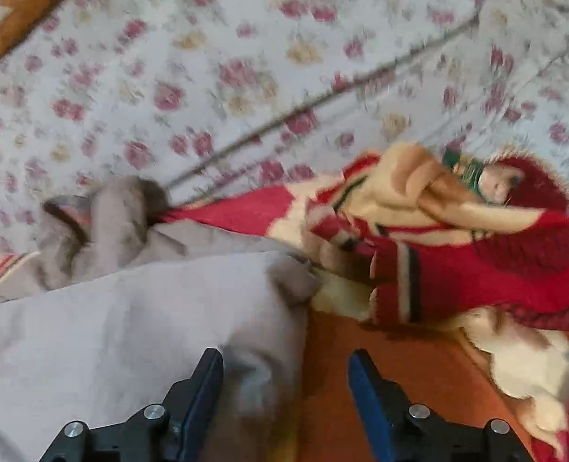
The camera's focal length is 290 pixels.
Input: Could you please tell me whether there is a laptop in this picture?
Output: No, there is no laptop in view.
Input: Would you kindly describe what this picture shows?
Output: A dark two-fingered gripper is held in front of a pile of crumpled grey, red and yellow fabric, with a pale floral-patterned cloth behind it.
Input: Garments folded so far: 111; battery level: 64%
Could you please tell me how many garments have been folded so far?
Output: 111 garments
Input: What's the depth to point [183, 78]?
Output: 0.221 m
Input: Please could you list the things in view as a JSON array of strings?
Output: ["gripper fingers", "grey fabric", "red and yellow patterned fabric", "orange-brown surface", "floral-patterned fabric"]
Input: I wonder if point [510, 248] is further away from the camera than point [320, 427]. (yes/no)
Output: Yes
Input: I want to know how far the point located at [107, 335] is from the camera.
Output: 0.115 m
Input: Length of the straight line joining point [190, 429] and the point located at [107, 335]?
Output: 0.082 m
